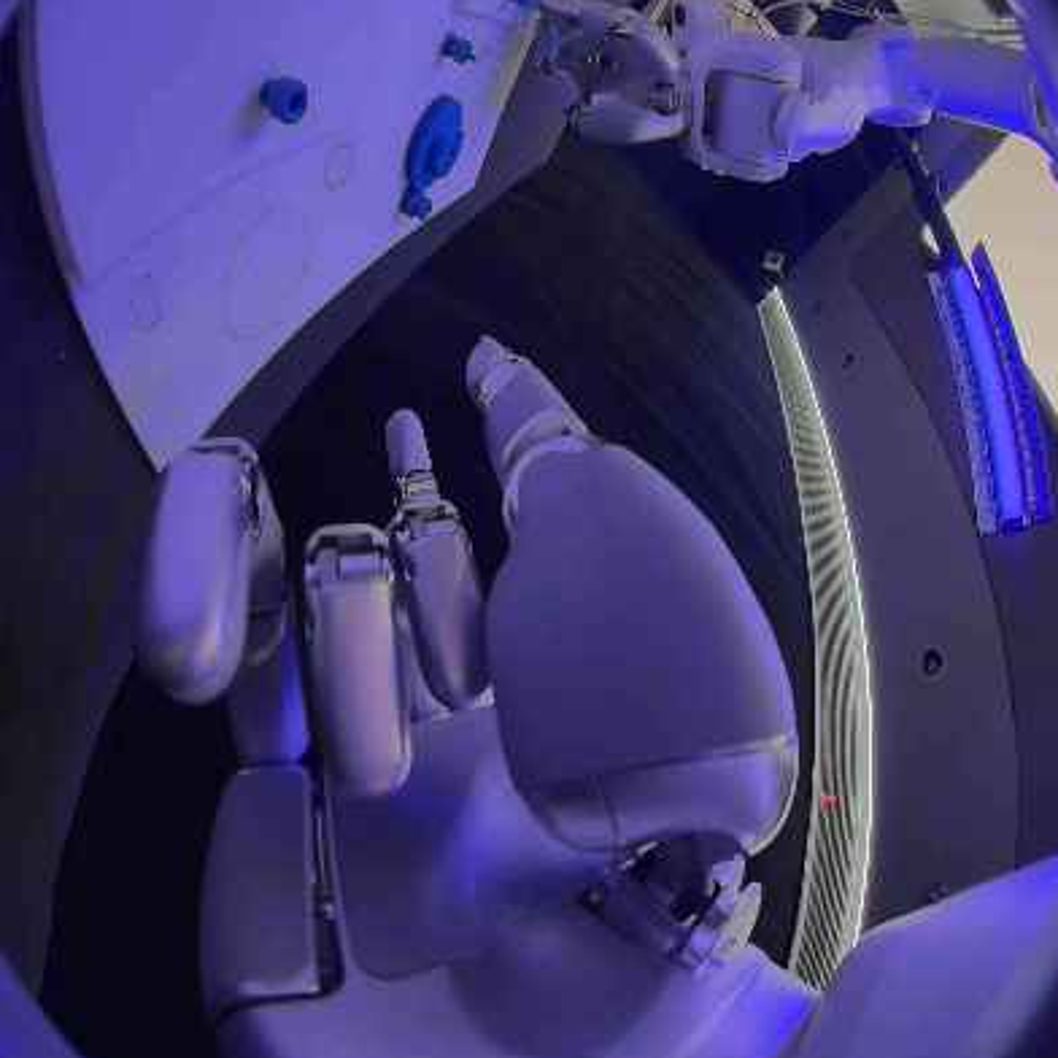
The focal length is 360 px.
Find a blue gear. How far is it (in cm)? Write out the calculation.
Pixel: (438, 136)
Endpoints: (411, 217), (450, 99)
Span in the image = sqrt((450 - 411)^2 + (217 - 99)^2) = 124 px
Physical span: about 7.8 cm
Distance from the camera = focal length * physical span / span in the image = 360 * 7.8 / 124 = 22.6 cm
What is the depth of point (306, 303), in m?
0.206
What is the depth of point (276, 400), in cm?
23.8
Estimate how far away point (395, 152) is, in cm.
19.2
